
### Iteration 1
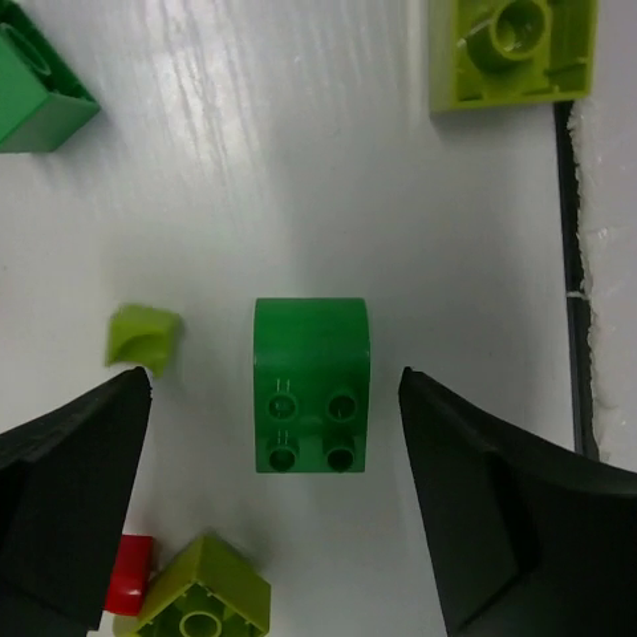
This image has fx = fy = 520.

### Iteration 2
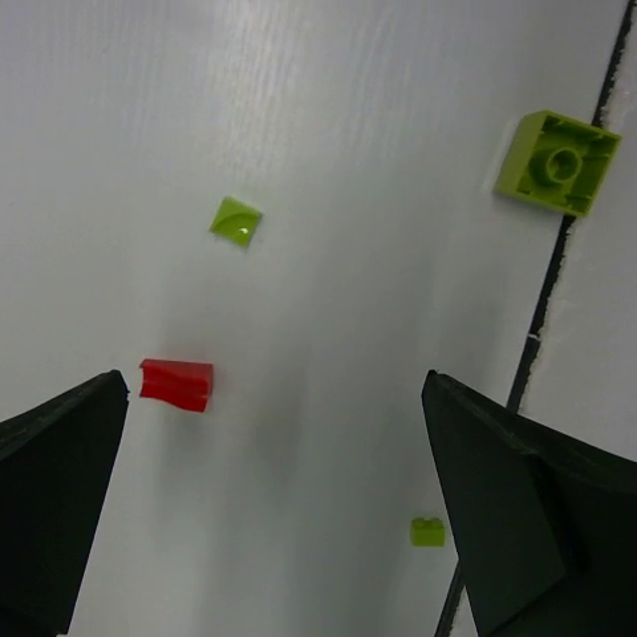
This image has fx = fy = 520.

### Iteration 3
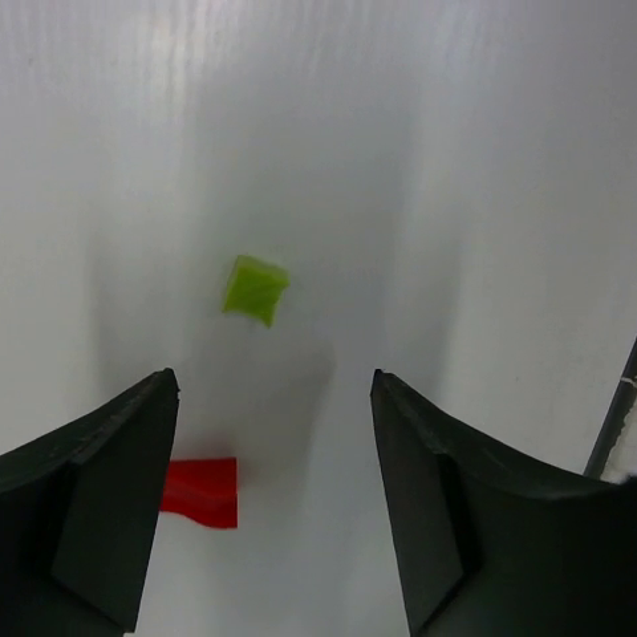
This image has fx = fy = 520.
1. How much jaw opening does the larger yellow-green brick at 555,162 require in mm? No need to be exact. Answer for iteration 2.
37
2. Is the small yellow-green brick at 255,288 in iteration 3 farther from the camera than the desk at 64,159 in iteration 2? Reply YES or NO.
NO.
